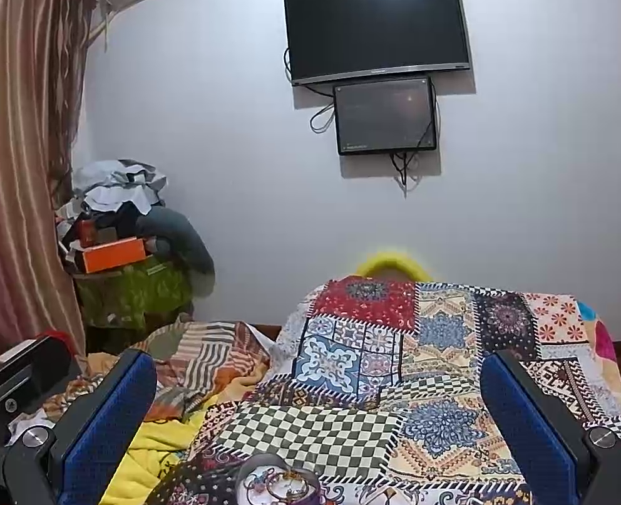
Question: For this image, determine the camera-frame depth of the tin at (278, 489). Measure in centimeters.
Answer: 38 centimeters

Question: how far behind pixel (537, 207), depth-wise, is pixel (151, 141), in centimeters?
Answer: 46 centimeters

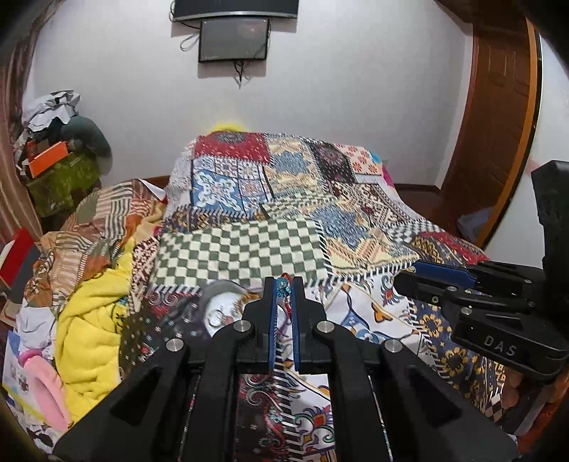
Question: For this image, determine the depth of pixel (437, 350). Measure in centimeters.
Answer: 21 centimeters

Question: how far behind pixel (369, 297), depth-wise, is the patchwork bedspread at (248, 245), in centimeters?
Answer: 6 centimeters

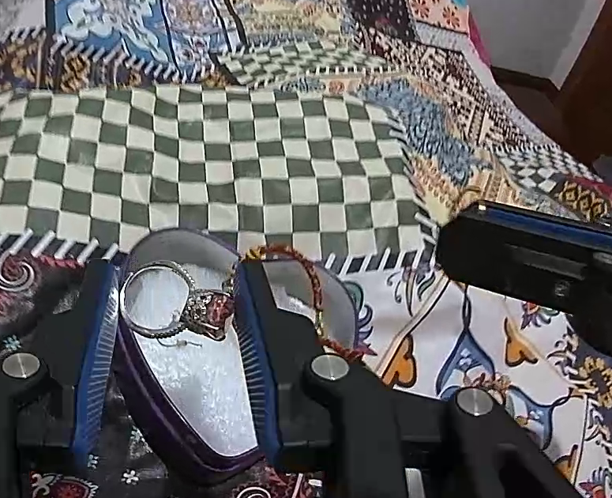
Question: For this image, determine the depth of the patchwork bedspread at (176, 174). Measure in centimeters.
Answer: 24 centimeters

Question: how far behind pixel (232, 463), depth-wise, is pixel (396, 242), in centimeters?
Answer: 11 centimeters

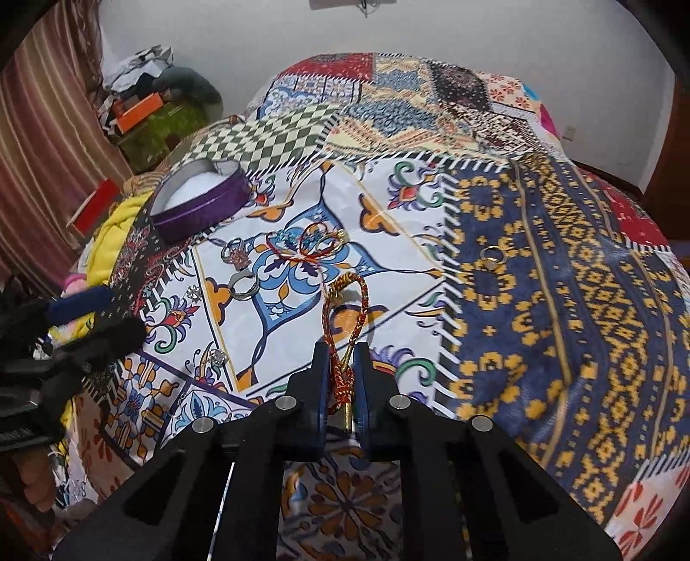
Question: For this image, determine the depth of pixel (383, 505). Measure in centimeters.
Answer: 8 centimeters

